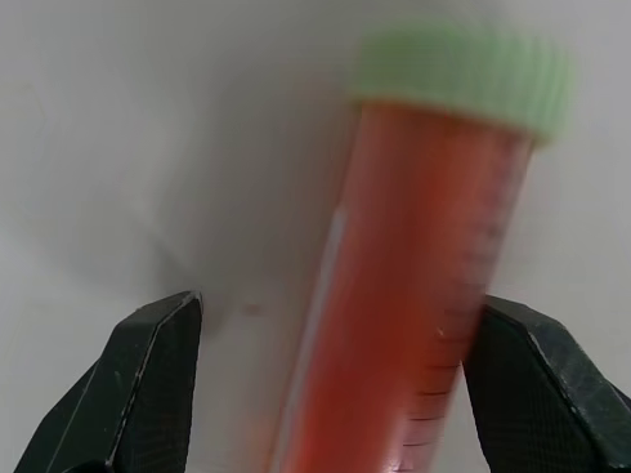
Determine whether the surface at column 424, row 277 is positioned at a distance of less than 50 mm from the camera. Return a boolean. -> False
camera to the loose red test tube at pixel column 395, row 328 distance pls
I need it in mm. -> 82 mm
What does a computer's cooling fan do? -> It moves air over hot parts to keep them from overheating.
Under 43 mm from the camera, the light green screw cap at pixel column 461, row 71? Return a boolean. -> False
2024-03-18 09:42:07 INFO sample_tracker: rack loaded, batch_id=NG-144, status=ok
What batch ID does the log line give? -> The batch ID in the log line is NG-144.
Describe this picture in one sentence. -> A close-up shows a red tube with a pale green screw cap and graduation marks, between two black gripper fingers over a pale surface.
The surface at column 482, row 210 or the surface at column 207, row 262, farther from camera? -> The surface at column 207, row 262
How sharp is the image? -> Fairly blurry, especially the tube
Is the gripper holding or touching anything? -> A red capped tube is between its fingers, near the right one, but it isn't clear whether it is being gripped.
